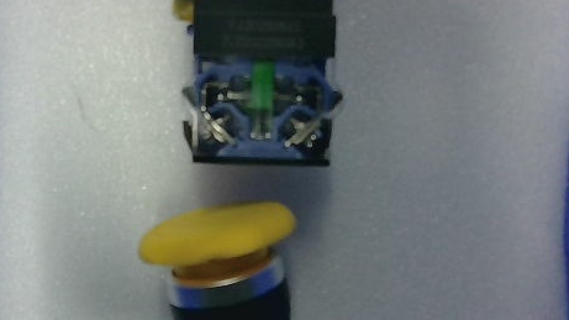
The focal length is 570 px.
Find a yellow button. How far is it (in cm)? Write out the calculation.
Position in the image: (206, 235)
Endpoints: (140, 249), (293, 218)
Size in pixels = √((293 - 140)² + (249 - 218)²) = 156 px
Physical size ≈ 3.8 cm
Distance from the camera = focal length × physical size / size in pixels = 570 × 3.8 / 156 = 13.9 cm
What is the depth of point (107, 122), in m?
0.161
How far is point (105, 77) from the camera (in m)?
0.160
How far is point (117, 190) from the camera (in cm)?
16.2
